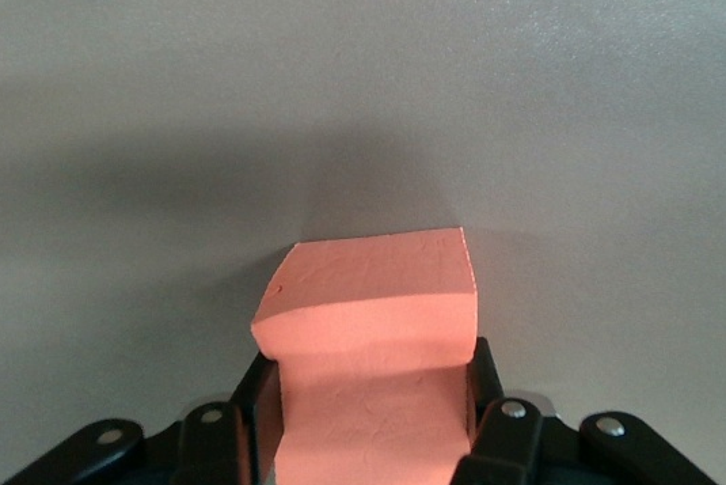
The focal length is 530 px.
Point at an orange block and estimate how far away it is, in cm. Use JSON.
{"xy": [367, 321], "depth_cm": 13.4}
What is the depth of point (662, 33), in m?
0.177
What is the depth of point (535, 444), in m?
0.102
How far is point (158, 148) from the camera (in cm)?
18.7
